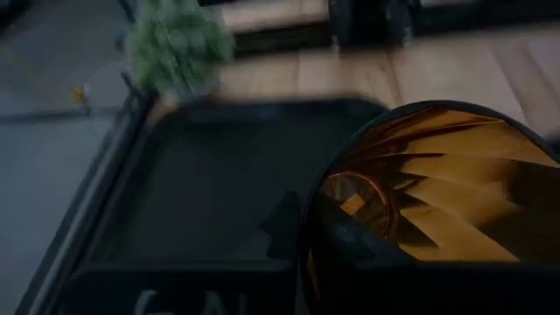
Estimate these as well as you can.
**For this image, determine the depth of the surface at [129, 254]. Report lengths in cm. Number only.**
32.9

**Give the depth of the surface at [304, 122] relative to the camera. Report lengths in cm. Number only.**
38.4

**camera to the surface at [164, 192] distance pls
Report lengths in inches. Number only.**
14.5

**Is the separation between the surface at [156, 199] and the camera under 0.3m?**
no

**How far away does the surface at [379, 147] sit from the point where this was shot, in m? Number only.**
0.132

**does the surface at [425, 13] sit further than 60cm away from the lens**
no

